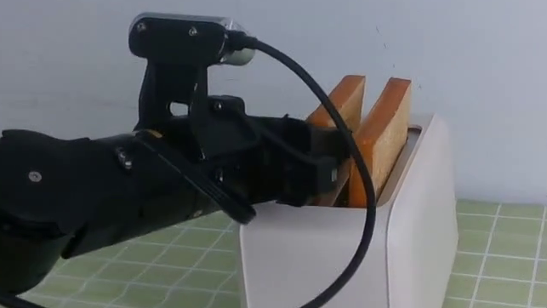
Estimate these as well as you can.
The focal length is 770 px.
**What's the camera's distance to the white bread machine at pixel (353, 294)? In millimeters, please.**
524

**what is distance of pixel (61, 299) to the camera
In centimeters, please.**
78.7

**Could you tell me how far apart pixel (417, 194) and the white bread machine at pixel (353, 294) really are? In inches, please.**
3.4

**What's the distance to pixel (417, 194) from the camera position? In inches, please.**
21.4

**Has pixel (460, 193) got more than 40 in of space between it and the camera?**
no

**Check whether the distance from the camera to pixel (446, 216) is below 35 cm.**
no

